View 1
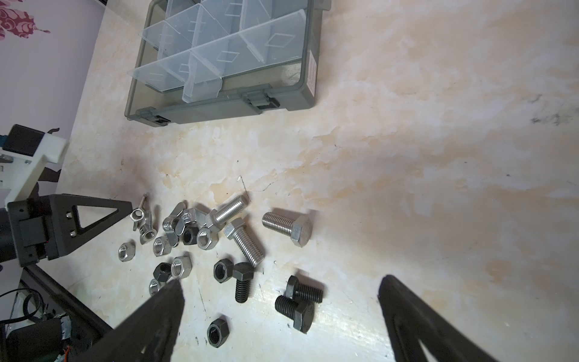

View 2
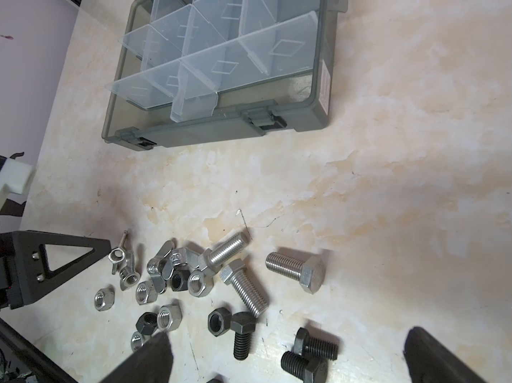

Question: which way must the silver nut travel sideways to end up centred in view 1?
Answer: Right.

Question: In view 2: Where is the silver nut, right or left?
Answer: Left.

